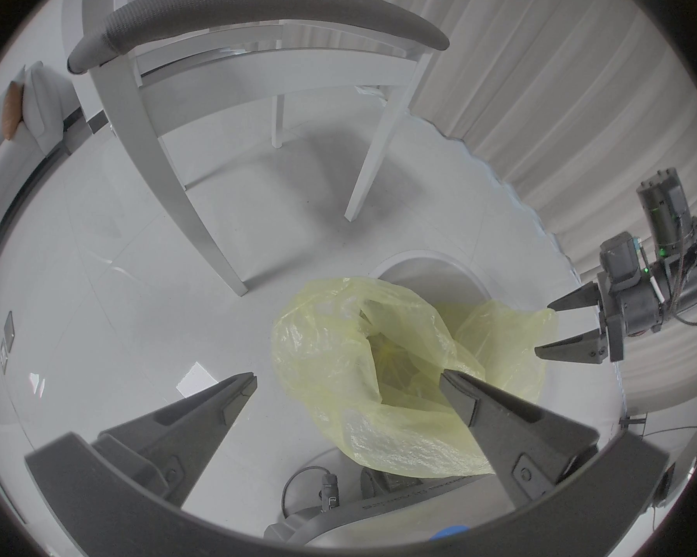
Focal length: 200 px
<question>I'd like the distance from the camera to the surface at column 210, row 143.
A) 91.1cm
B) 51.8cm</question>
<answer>B)</answer>
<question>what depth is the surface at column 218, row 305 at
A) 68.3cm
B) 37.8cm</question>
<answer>B)</answer>
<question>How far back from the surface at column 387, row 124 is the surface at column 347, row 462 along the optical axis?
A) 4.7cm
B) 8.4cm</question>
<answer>A)</answer>
